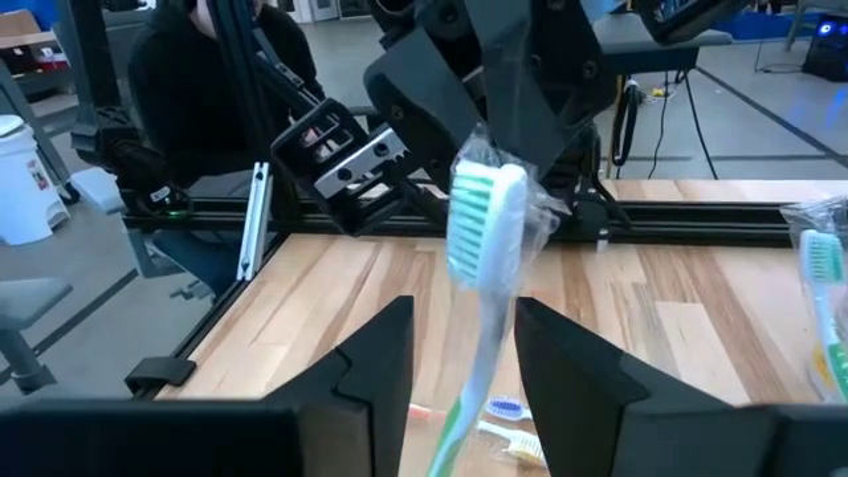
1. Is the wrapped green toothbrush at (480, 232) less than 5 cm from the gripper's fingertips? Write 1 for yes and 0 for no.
1
